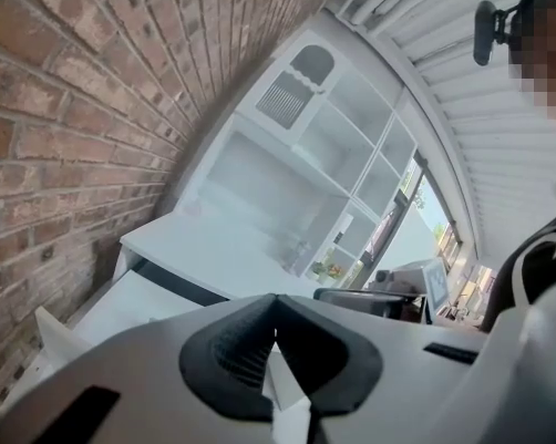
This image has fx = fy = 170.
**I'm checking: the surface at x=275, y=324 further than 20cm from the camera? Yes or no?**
no

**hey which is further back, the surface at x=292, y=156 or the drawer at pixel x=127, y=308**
the surface at x=292, y=156

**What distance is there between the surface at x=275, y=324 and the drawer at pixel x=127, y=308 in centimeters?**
50.1cm

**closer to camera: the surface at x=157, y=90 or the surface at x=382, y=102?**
the surface at x=157, y=90

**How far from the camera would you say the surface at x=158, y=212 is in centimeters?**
80.8cm

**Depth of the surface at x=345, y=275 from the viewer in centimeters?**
92.4cm

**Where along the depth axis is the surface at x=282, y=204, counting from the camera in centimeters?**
104.0cm

